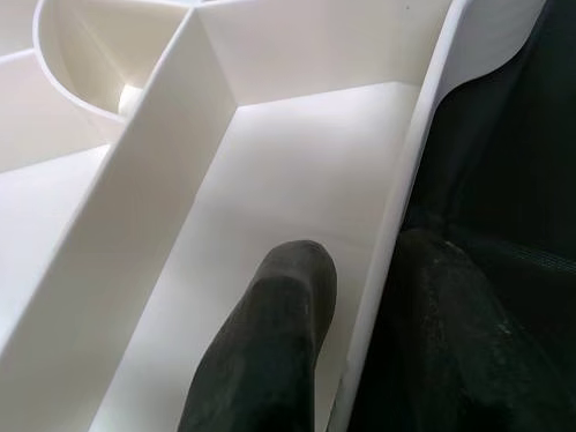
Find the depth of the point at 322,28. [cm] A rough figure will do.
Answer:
Looks like 12 cm.
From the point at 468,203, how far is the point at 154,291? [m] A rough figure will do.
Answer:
Around 0.08 m, point to point.
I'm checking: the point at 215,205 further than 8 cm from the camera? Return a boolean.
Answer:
True
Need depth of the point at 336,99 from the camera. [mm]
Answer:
Somewhere near 135 mm.
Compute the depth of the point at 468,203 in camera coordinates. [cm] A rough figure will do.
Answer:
About 11 cm from the camera.
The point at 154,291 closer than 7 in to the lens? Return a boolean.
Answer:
True
